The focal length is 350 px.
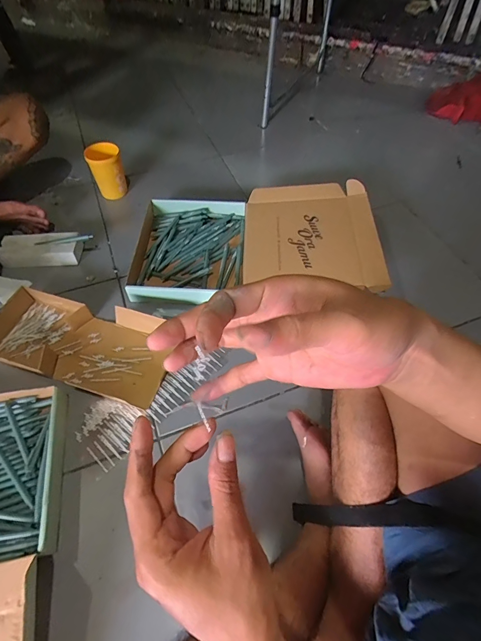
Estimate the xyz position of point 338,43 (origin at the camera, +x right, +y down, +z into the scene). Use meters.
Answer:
(0.371, -1.052, 1.324)

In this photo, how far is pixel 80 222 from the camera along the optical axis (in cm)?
93.3

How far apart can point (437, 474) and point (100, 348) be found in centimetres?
61.2

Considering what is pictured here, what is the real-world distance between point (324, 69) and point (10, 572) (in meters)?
1.783

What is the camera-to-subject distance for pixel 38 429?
0.609 metres

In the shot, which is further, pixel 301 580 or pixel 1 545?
pixel 1 545

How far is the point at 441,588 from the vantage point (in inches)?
14.35

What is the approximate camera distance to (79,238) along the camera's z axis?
2.713ft

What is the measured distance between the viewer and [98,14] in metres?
1.758

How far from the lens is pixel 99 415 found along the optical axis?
0.640 m

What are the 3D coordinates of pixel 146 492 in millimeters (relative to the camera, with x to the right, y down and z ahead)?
(-58, 107, 216)

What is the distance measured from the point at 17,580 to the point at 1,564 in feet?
0.104

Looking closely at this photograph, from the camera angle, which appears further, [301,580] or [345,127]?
[345,127]

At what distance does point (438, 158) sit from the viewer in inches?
43.01

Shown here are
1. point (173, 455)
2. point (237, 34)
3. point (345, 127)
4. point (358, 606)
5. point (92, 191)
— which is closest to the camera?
point (173, 455)

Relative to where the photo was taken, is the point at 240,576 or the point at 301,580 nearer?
the point at 240,576

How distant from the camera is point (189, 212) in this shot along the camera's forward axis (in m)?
0.911

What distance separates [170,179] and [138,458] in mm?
958

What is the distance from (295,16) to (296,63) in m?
0.182

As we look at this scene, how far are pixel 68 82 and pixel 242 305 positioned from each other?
167.0 cm

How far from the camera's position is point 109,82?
1433mm

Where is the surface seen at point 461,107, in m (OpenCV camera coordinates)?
(0.800, -0.773, 1.262)

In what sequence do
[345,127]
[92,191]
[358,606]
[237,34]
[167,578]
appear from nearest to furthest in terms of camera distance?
[167,578] < [358,606] < [92,191] < [345,127] < [237,34]
